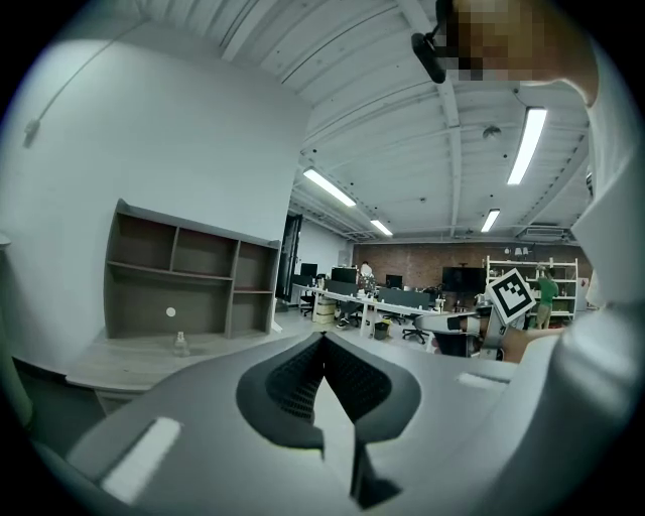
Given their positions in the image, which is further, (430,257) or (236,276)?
(430,257)

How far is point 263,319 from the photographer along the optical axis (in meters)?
0.93

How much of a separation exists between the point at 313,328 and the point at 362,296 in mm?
1184

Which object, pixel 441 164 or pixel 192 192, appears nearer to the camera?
pixel 192 192

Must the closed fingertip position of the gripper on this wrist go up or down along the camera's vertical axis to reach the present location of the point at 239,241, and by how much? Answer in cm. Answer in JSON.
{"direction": "up", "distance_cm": 13.9}

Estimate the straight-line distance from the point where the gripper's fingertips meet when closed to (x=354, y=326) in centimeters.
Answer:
357.5

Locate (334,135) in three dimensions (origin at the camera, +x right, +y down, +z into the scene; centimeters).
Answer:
(16.9, -158.7, 166.3)

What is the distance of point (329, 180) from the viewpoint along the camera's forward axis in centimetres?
206.2

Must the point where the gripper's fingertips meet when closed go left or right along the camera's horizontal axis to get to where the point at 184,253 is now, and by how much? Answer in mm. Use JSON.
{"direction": "left", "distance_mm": 709}

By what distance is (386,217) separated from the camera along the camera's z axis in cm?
398.8

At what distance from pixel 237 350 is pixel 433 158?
9.658ft

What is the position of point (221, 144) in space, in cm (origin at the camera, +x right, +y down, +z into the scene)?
(-61.3, -69.6, 70.8)

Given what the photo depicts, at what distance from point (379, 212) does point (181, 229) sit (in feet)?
13.19

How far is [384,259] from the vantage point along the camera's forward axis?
16.551 feet

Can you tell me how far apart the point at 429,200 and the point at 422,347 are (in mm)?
2912

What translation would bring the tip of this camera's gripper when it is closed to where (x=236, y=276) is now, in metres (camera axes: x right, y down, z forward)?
(-0.518, 0.062, 0.736)

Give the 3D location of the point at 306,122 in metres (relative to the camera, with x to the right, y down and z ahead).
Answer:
(-0.141, -1.347, 1.218)

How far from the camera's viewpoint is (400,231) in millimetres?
4528

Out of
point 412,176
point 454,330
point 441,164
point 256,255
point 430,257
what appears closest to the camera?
point 454,330

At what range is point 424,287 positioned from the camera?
164.98 inches

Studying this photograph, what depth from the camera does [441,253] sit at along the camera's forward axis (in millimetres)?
4000

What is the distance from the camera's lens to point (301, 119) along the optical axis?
3.833ft

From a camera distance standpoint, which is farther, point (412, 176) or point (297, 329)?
point (297, 329)

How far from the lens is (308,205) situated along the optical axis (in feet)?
12.79

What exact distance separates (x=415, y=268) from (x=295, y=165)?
4.74 m

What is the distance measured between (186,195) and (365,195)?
3125 millimetres

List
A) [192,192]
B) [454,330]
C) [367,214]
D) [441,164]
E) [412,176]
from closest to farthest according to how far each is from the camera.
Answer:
[454,330] < [192,192] < [441,164] < [412,176] < [367,214]
